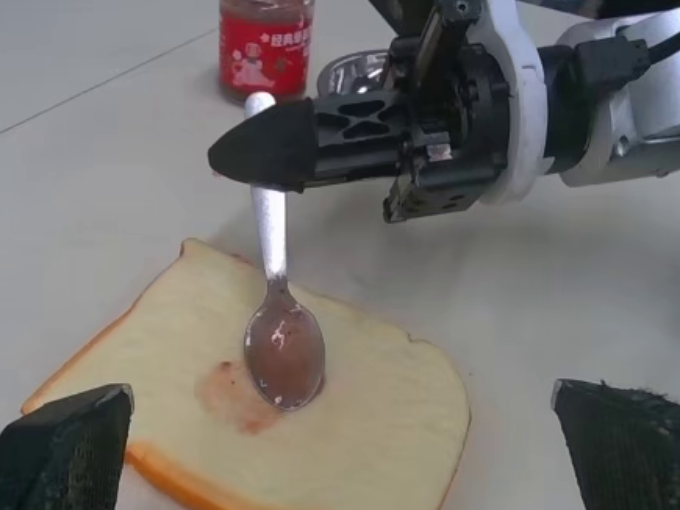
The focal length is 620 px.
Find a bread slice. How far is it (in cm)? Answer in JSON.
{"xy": [344, 476], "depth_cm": 20.5}
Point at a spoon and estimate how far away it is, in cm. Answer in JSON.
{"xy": [285, 348], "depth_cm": 22.4}
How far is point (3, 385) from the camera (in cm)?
22.9
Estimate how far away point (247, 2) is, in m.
0.359
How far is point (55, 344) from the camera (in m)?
0.246
